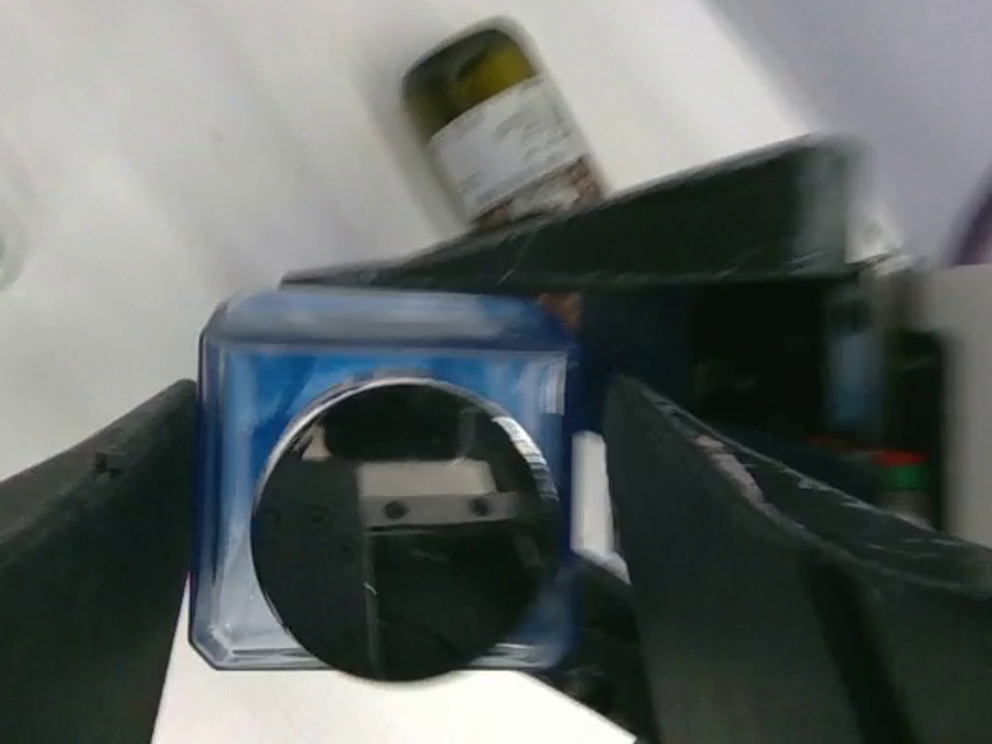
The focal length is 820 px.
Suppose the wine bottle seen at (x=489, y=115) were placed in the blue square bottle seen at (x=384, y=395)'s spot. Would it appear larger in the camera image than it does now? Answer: yes
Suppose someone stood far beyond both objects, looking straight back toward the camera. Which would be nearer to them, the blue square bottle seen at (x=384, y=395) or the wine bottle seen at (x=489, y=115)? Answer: the wine bottle
